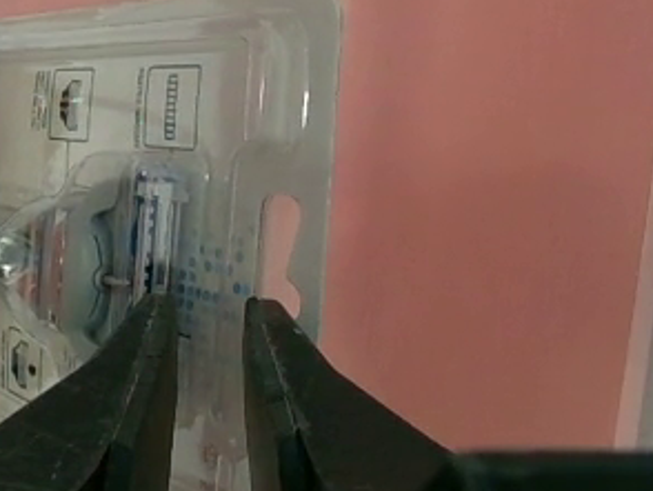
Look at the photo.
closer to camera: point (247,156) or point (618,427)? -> point (247,156)
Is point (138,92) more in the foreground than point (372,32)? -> yes
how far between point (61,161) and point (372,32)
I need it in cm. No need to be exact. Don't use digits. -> nineteen centimetres
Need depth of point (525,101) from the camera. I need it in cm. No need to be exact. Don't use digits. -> thirty centimetres
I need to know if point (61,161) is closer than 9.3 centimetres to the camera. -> no
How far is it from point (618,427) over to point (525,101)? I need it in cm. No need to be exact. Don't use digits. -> eleven centimetres
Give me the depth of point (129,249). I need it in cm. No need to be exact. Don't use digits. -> sixteen centimetres
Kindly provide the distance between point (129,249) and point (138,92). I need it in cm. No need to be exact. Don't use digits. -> three centimetres
